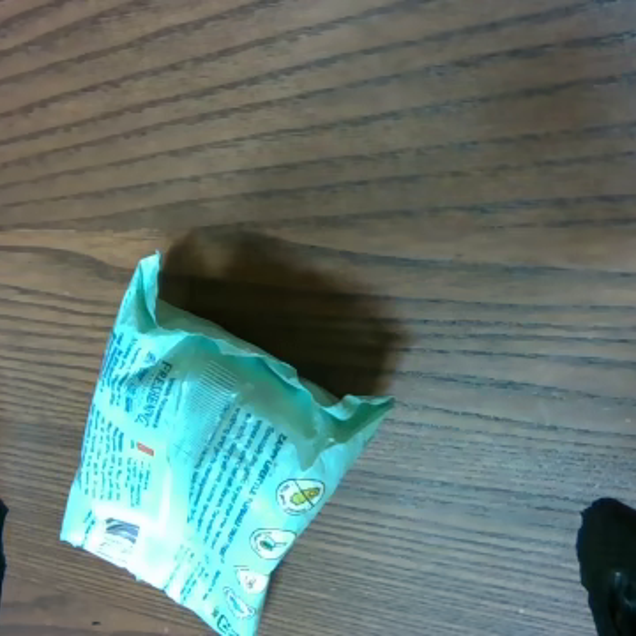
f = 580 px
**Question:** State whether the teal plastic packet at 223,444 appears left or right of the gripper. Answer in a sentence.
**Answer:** The side of the gripper that the teal plastic packet at 223,444 is on is the left.

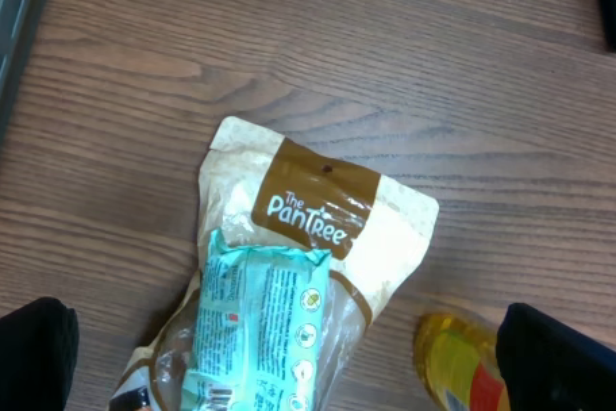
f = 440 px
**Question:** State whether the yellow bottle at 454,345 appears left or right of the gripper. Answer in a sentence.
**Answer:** The side of the gripper that the yellow bottle at 454,345 is on is the right.

